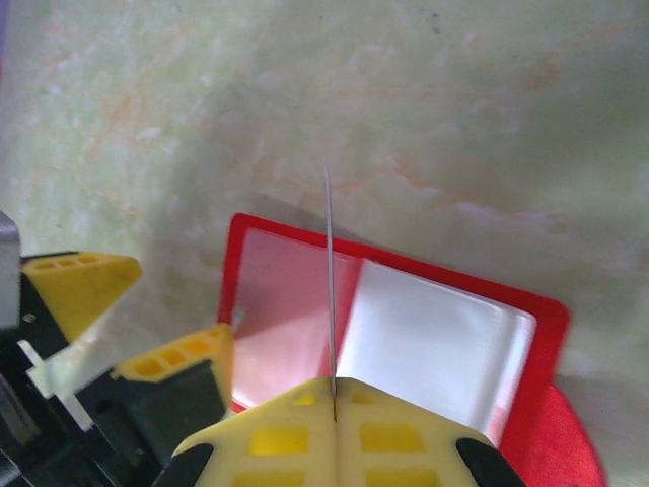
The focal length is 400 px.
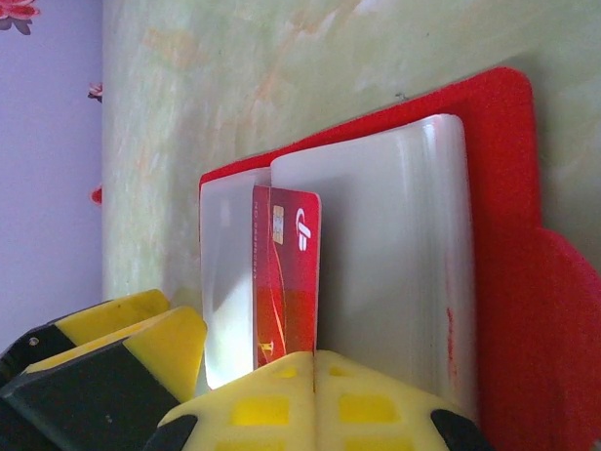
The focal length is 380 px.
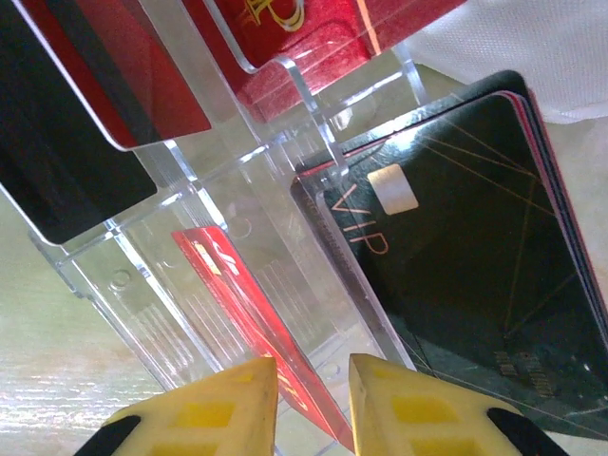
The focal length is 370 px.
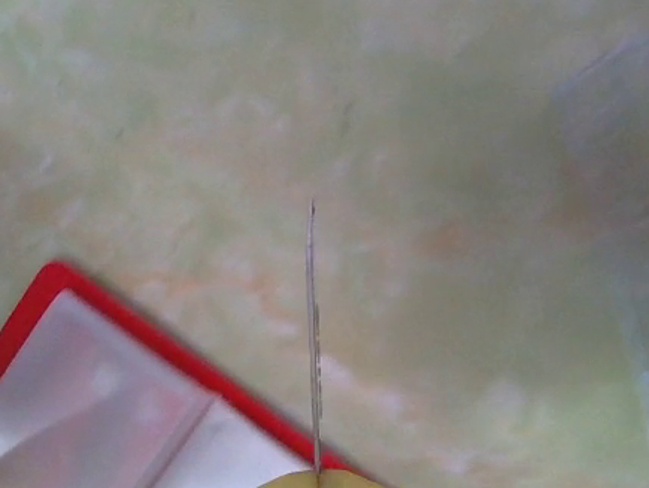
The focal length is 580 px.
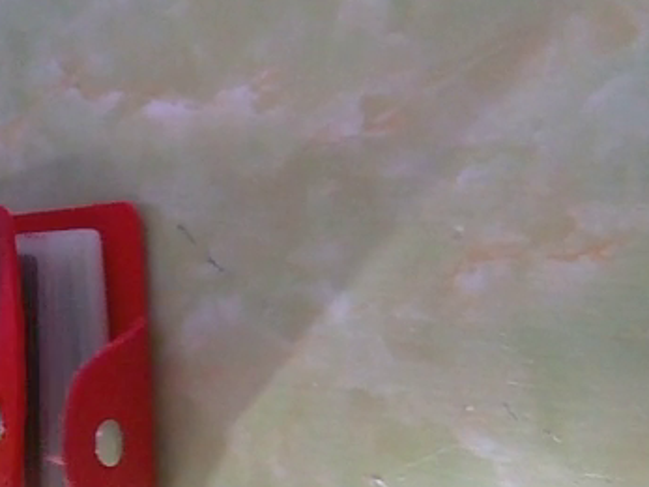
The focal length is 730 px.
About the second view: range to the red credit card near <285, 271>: 10.9 centimetres
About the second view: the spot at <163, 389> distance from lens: 13.8 centimetres
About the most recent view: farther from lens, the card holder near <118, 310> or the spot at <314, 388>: the card holder near <118, 310>
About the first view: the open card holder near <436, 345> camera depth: 16.6 centimetres
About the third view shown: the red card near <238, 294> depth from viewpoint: 10.6 centimetres
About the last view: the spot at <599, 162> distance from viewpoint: 13.3 centimetres
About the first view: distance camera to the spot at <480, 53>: 16.3 centimetres
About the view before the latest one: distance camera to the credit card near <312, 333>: 19.8 centimetres
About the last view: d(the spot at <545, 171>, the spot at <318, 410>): 7.1 centimetres
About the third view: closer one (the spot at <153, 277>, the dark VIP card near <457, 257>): the dark VIP card near <457, 257>
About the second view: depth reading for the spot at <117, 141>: 43.6 centimetres
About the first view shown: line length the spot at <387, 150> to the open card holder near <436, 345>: 9.0 centimetres
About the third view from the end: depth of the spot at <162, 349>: 15.9 centimetres
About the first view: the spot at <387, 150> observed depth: 18.4 centimetres
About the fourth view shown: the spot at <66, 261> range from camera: 20.3 centimetres
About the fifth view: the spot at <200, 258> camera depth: 18.1 centimetres
